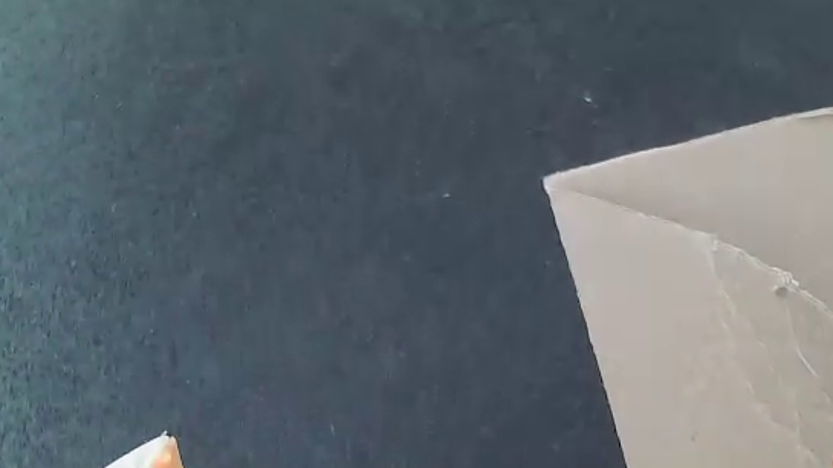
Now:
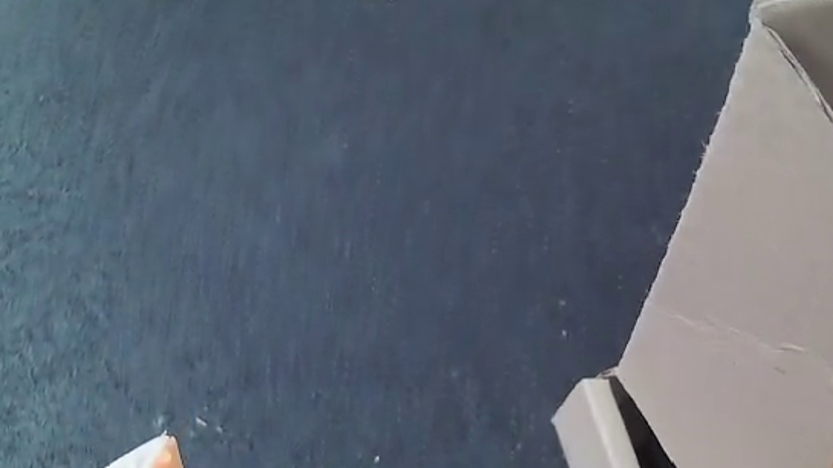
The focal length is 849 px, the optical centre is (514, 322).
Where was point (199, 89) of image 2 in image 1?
[244, 279]
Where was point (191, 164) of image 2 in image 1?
[238, 363]
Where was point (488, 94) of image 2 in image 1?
[546, 309]
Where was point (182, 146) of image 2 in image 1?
[228, 342]
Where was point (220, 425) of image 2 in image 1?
out of view
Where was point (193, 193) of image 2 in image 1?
[241, 395]
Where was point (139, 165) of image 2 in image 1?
[183, 358]
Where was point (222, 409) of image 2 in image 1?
out of view
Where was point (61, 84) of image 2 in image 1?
[95, 251]
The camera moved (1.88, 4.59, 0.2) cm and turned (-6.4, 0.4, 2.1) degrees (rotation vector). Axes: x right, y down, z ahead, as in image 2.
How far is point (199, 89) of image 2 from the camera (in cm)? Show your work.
Match in image 1: (244, 279)
Lens distortion: too large to triangulate
Estimated depth ~ 30.4 cm
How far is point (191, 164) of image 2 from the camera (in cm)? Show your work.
Match in image 1: (238, 363)
Lens distortion: too large to triangulate
Estimated depth ~ 29.6 cm
